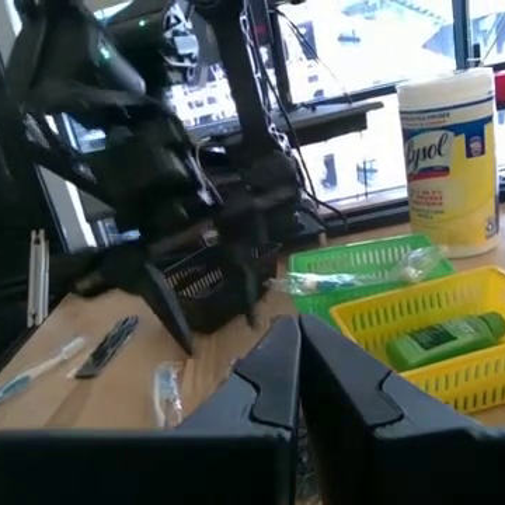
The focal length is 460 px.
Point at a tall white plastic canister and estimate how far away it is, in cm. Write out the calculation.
Location: (445, 103)
Edge pixels: (444, 76), (463, 256)
Size in pixels = √((463 − 444)² + (256 − 76)²) = 181 px
True size ≈ 20.9 cm
Distance = focal length × true size ÷ size in pixels = 460 × 20.9 ÷ 181 = 53.1 cm
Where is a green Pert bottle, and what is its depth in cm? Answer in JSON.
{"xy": [458, 337], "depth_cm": 36.2}
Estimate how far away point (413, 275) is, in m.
0.36
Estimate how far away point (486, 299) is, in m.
0.40
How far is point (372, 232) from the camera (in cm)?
70.4
